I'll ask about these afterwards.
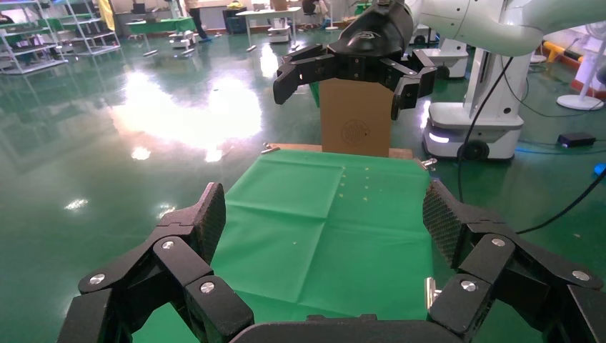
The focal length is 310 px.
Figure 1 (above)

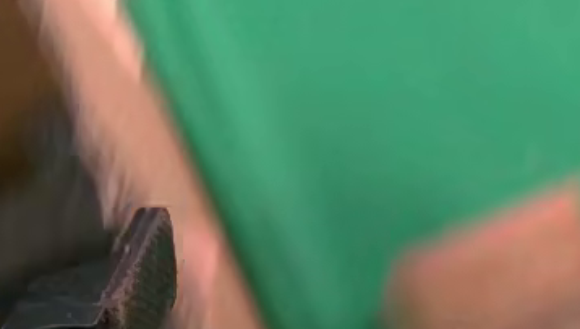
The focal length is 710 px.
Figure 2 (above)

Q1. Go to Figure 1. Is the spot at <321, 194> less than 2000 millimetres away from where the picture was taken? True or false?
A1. true

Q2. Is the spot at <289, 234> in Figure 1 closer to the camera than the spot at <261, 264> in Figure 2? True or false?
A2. false

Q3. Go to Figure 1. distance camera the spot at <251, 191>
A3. about 918 millimetres

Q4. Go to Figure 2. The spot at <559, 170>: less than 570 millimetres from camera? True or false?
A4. true

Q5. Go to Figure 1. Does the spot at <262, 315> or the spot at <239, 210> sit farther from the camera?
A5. the spot at <239, 210>

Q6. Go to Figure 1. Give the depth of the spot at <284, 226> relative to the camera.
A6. about 801 millimetres

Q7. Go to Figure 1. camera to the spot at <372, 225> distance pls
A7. about 809 millimetres

